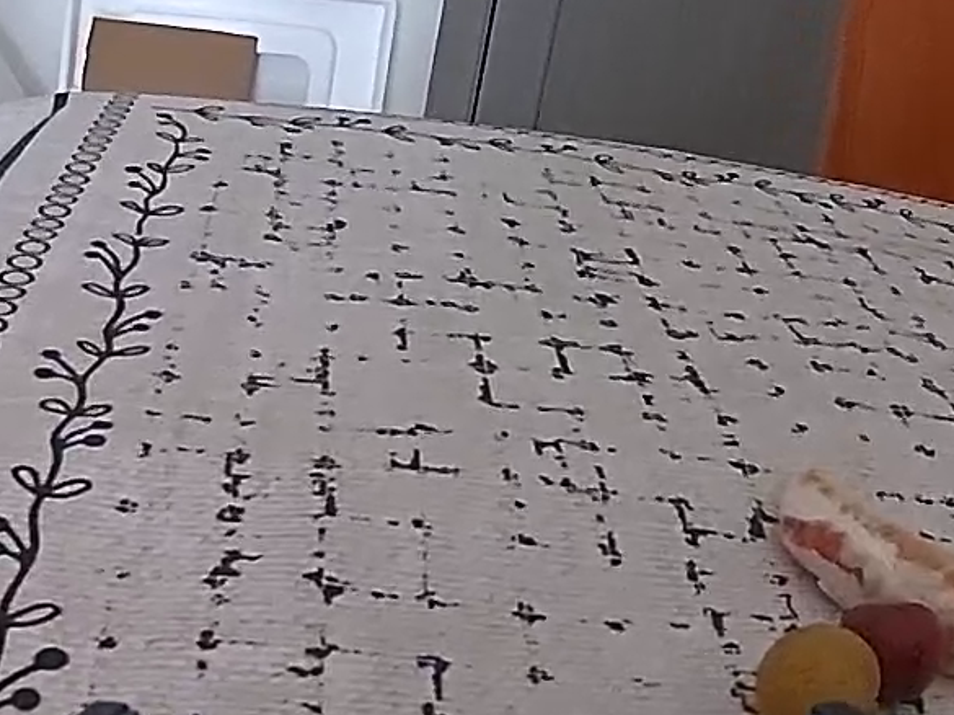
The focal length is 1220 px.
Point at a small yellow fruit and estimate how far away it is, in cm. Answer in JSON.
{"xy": [819, 665], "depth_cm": 23.4}
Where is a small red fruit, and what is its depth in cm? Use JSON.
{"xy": [901, 635], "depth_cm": 25.0}
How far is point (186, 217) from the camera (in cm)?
41.0
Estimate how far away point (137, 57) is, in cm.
162.5
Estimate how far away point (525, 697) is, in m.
0.240
